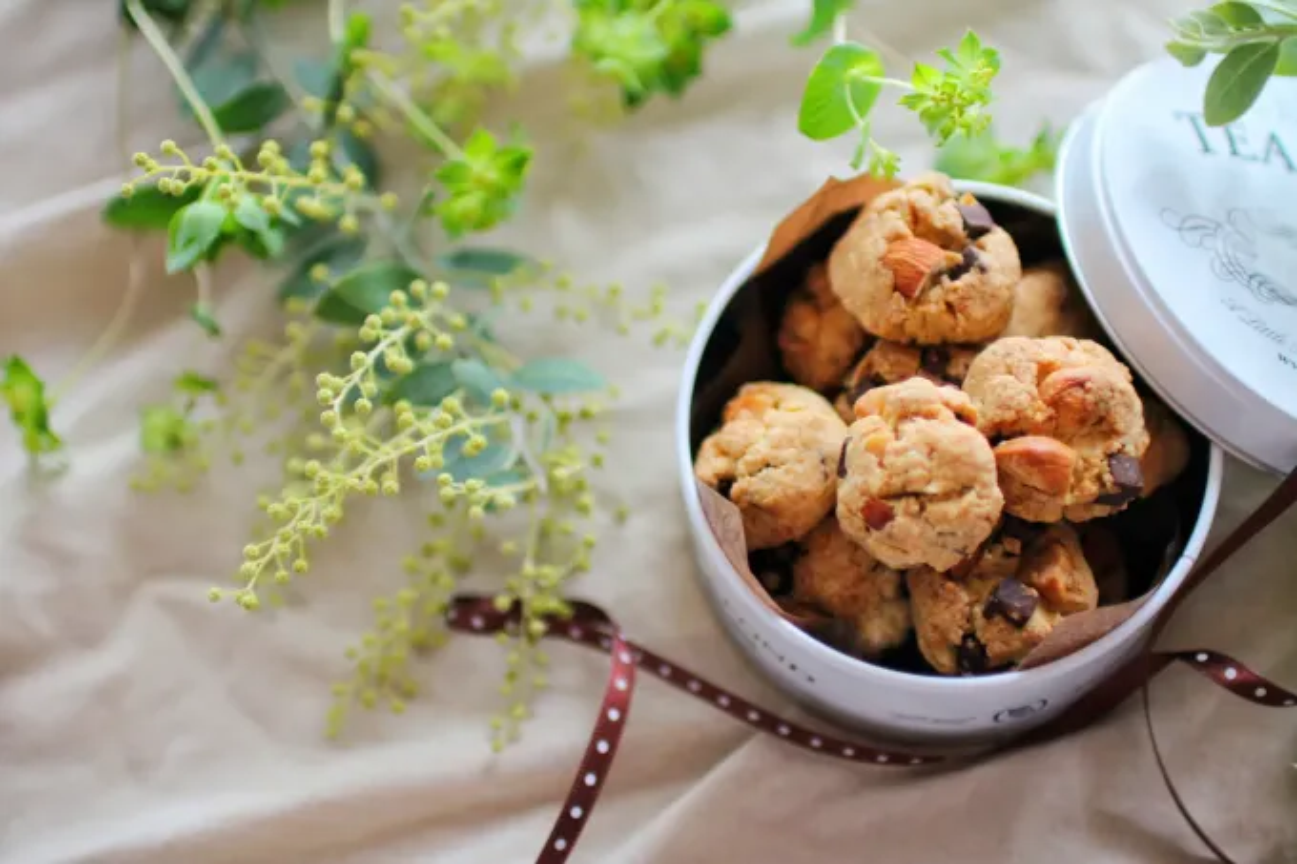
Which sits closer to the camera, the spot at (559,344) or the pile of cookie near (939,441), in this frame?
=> The nearer one is the pile of cookie near (939,441).
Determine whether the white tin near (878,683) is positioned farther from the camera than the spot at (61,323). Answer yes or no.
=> no
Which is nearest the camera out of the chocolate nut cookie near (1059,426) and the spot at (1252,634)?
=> The chocolate nut cookie near (1059,426) is nearer.
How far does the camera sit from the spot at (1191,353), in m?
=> 0.489 m.
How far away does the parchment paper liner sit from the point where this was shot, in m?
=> The camera is 0.543 m from the parchment paper liner.
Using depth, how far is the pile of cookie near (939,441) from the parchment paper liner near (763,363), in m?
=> It comes to 0.091 m.
